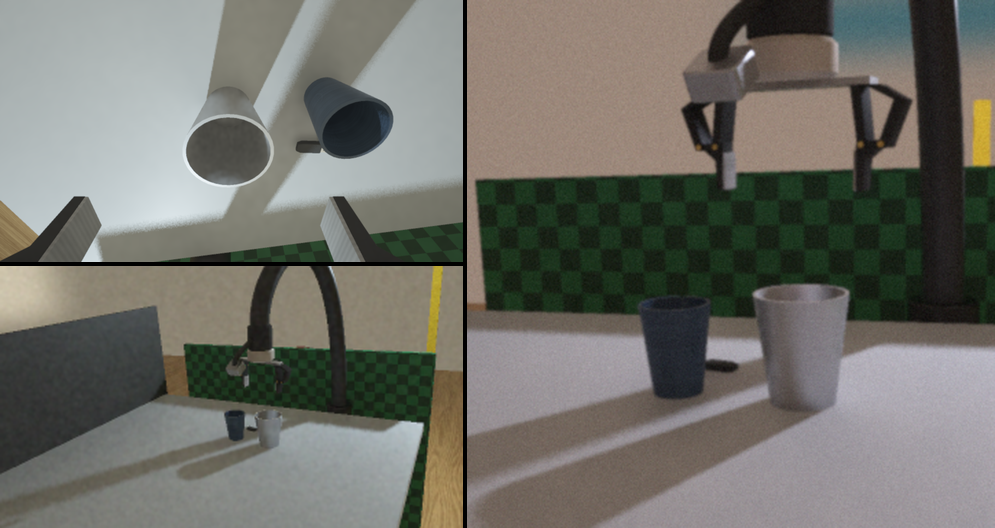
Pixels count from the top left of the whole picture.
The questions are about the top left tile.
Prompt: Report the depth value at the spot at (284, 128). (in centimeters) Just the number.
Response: 30.1

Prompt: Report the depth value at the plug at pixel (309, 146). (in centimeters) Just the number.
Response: 30.8

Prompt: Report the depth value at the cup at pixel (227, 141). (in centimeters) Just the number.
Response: 27.3

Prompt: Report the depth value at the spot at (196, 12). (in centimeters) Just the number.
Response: 22.8

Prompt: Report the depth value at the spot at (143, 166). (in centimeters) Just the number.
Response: 33.2

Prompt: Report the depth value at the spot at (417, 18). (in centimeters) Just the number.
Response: 23.4

